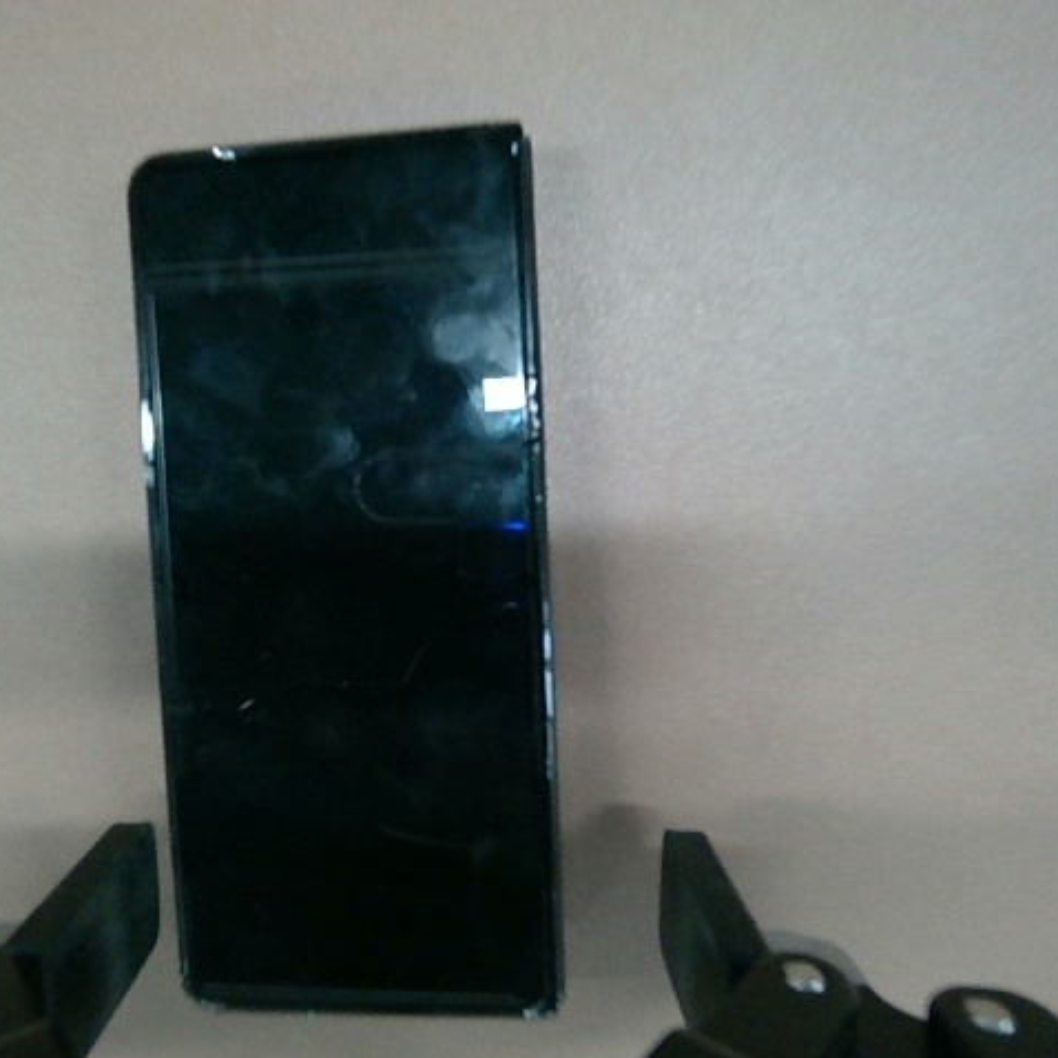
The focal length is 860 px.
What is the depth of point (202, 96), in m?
0.16
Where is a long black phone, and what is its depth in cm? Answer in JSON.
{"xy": [348, 576], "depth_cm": 13.3}
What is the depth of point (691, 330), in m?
0.16
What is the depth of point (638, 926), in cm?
16.7
